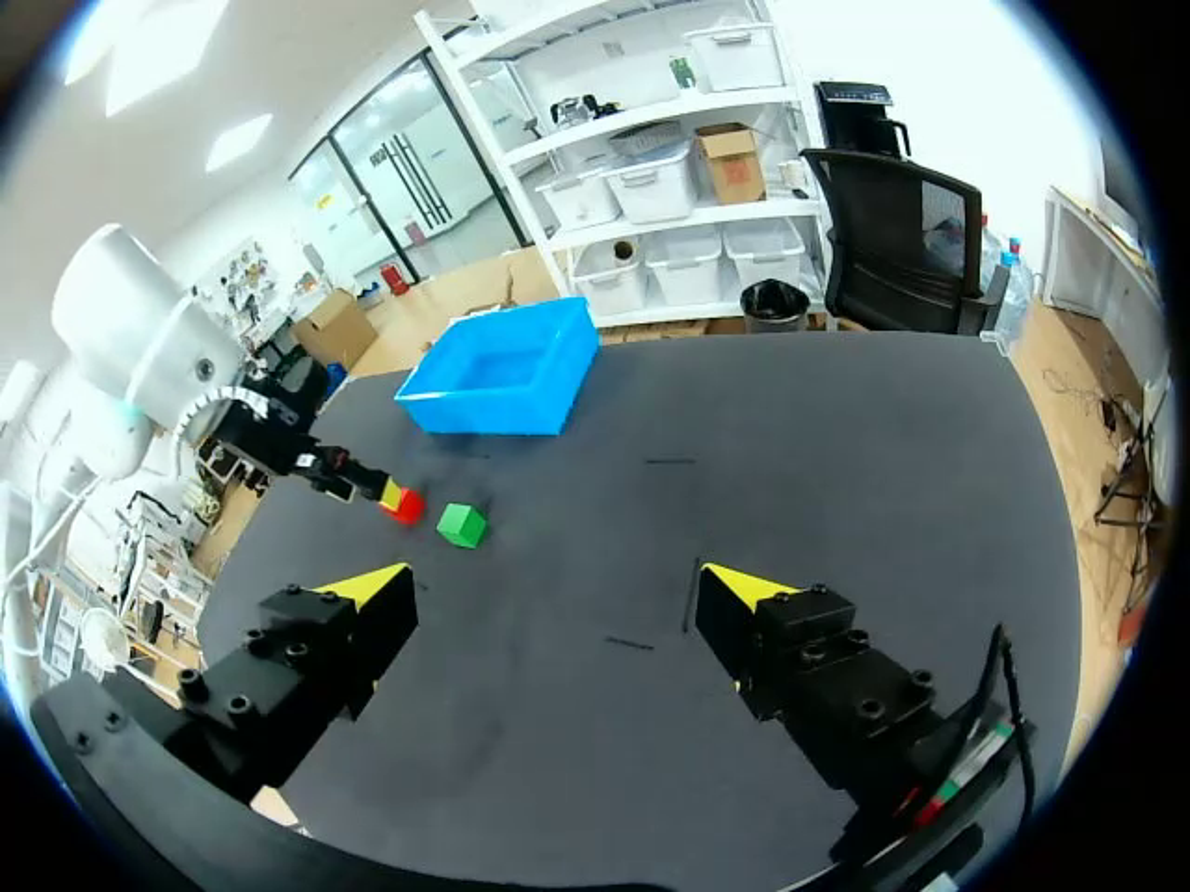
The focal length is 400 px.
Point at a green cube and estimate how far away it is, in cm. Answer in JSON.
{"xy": [460, 524], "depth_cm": 34.2}
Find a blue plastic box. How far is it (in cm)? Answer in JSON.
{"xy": [502, 372], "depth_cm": 54.3}
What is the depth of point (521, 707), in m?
0.24
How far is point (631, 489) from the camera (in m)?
0.34
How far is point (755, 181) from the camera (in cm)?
99.8
